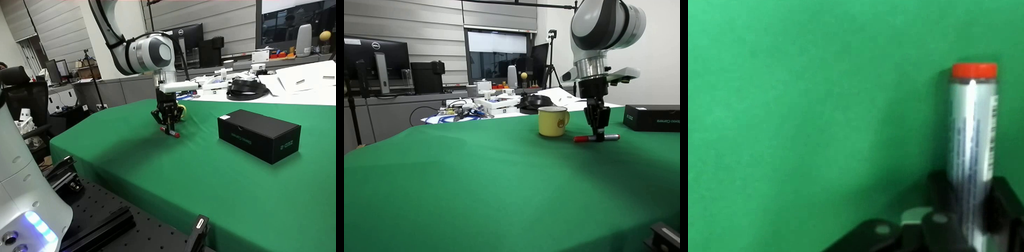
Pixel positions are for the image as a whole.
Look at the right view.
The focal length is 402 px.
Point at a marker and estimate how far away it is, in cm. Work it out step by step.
Pixel: (972, 132)
Edges: (948, 160), (993, 162)
Size in pixels = sqrt((993 - 948)^2 + (162 - 160)^2) = 45 px
Physical size ≈ 1.7 cm
Distance from the camera = focal length * physical size / size in pixels = 402 * 1.7 / 45 = 15.2 cm
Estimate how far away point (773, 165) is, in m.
0.16
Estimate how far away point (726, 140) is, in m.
0.15
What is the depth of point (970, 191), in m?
0.15
